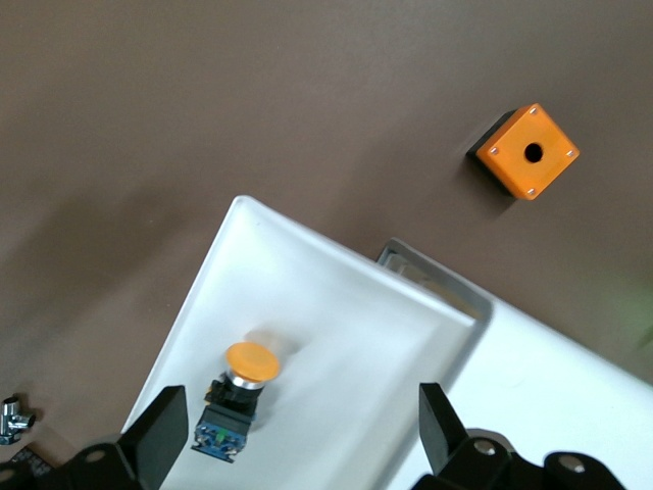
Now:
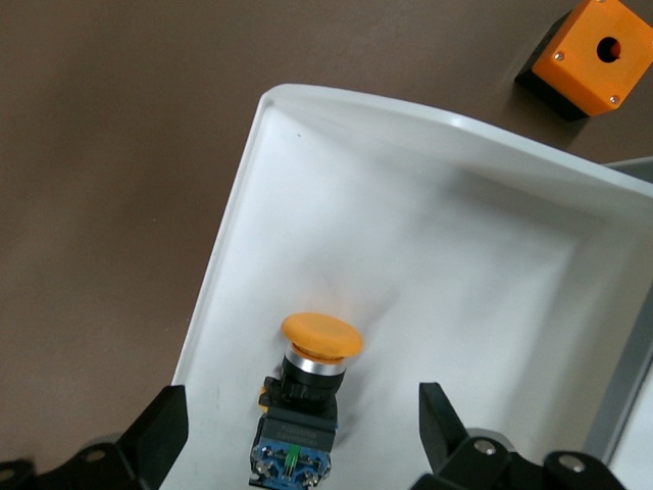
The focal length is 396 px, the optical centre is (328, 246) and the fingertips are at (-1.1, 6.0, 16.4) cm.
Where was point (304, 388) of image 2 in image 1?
[234, 394]
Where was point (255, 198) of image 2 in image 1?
[222, 262]
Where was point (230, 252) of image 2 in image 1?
[200, 295]
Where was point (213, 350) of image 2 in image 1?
[181, 356]
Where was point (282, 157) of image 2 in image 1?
[244, 237]
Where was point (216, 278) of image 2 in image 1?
[188, 311]
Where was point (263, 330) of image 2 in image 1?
[216, 347]
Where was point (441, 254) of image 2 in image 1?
[344, 317]
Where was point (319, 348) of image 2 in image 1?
[246, 373]
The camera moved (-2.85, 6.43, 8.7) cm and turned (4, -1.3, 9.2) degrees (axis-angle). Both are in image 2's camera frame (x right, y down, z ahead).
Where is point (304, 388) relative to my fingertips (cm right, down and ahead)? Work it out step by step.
Match in image 1: (234, 394)
Lens distortion: small
Corrected for the turn = (234, 394) rotated by (-4, 1.3, -9.2) degrees = (268, 438)
Parallax in y = 438 - 388 = 50 px
Pixels from centre = 438 - 246 = 192 px
Depth = (focal length · move down - pixels from centre · move ahead) / parallax = (396 · 6.43 - 192 · 8.7) / 50 = (2546.28 - 1670.4) / 50 = 875.88 / 50 = 17.5 cm
Right of the camera = (x - centre x) · depth / focal length = (304 - 328) · 17.5 / 396 = -1.1 cm
Down from the camera = (y - centre y) · depth / focal length = (388 - 246) · 17.5 / 396 = 6.3 cm
Offset = (right, down, depth) - fingertips = (-1.1, 6.3, 17.5) - (-1.1, 6.0, 16.4) = (0.0, 0.3, 1.1) cm
Between the fingers? maybe
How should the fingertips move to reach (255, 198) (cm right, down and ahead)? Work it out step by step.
Match in image 1: (222, 262)
Lens distortion: small
Corrected for the turn = (222, 262) rotated by (-4, 1.3, -9.2) degrees = (237, 306)
Parallax in y = 306 - 198 = 108 px
Pixels from centre = 306 - 246 = 60 px
Depth = (focal length · move down - pixels from centre · move ahead) / parallax = (396 · 6.43 - 60 · 8.7) / 108 = (2546.28 - 522) / 108 = 2024.28 / 108 = 18.7 cm
Right of the camera = (x - centre x) · depth / focal length = (255 - 328) · 18.7 / 396 = -3.4 cm
Down from the camera = (y - centre y) · depth / focal length = (198 - 246) · 18.7 / 396 = -2.3 cm
Offset = (right, down, depth) - fingertips = (-3.4, -2.3, 18.7) - (-1.1, 6.0, 16.4) = (-2.3, -8.3, 2.3) cm
Between the fingers? no
